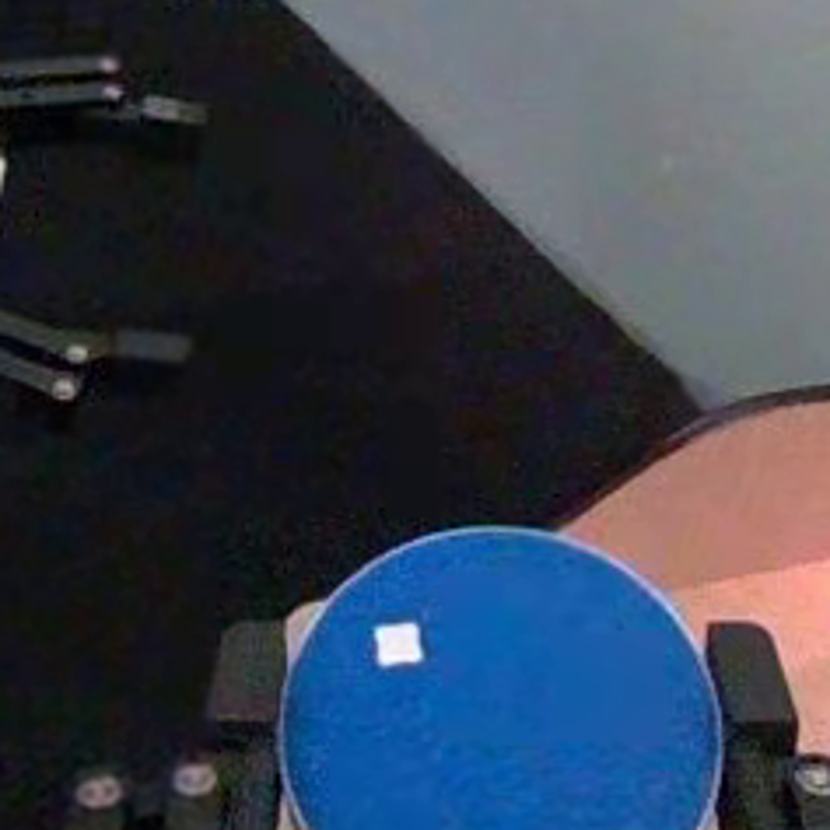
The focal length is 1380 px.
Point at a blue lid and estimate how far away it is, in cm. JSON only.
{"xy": [499, 737], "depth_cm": 14.5}
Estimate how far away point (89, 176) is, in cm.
62.8
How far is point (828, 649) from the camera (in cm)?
32.6
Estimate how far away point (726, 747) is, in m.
0.144
